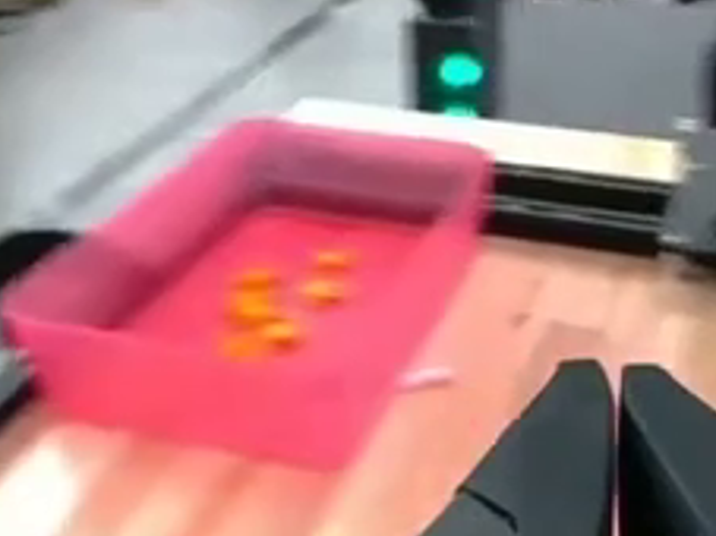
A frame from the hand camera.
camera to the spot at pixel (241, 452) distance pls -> Around 0.521 m.
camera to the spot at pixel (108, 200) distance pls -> Around 2.697 m.
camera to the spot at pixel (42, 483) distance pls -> Around 0.520 m.
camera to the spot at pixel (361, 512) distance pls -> Around 0.482 m.
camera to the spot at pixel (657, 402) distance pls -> Around 0.089 m.
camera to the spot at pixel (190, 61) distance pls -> Around 3.507 m.
